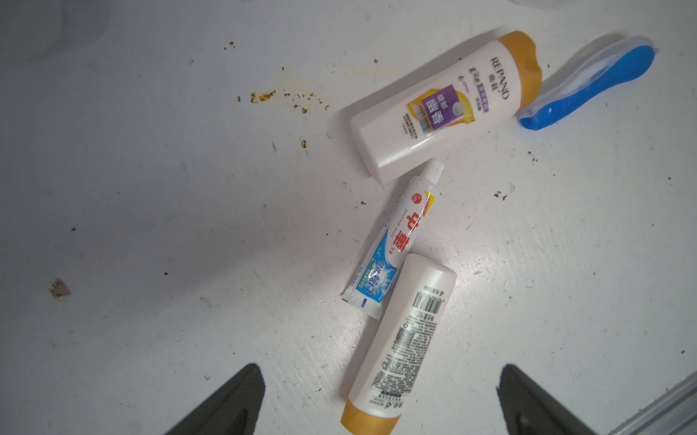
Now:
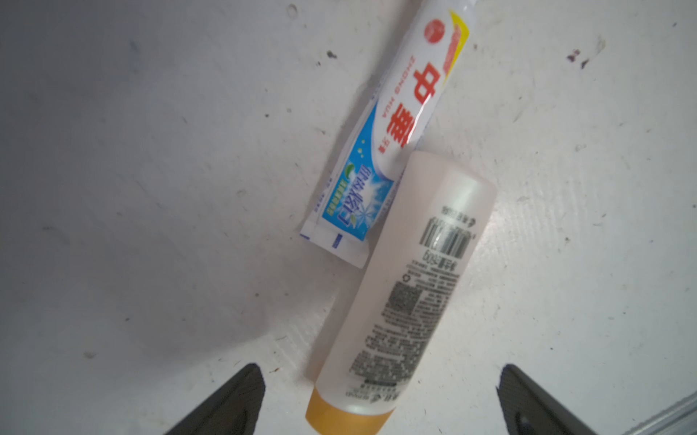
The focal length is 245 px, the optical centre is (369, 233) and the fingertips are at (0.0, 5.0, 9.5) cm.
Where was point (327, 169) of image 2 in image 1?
[359, 261]
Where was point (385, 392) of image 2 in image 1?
[394, 400]
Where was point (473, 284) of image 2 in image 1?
[450, 328]
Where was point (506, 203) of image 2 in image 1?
[467, 276]
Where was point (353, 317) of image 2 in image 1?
[372, 350]
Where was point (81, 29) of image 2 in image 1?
[241, 200]
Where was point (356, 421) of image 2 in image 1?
[376, 422]
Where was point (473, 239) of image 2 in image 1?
[443, 302]
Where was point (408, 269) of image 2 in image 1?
[406, 320]
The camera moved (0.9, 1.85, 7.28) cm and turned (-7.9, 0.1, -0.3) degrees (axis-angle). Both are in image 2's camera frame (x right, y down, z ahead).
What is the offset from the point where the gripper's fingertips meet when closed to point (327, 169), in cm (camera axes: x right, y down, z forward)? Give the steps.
In image 1: (359, 261)
Lens distortion: small, but non-square pixels can throw off triangulation
Estimated depth ≈ 9.9 cm
Right of the camera ≈ -1.7 cm
Down from the camera ≈ -2.4 cm
From the fingertips = (right, down, depth) - fingertips = (-1.7, -2.4, 9.9) - (0.0, 5.0, 9.5) = (-1.7, -7.4, 0.4) cm
Between the fingers? no
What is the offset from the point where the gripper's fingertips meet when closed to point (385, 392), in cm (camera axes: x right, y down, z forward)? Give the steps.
In image 1: (394, 400)
Lens distortion: small, but non-square pixels can throw off triangulation
Estimated depth ≈ 10.3 cm
Right of the camera ≈ 0.6 cm
Down from the camera ≈ 6.3 cm
From the fingertips = (right, down, depth) - fingertips = (0.6, 6.3, 10.3) - (0.0, 5.0, 9.5) = (0.6, 1.3, 0.8) cm
Between the fingers? maybe
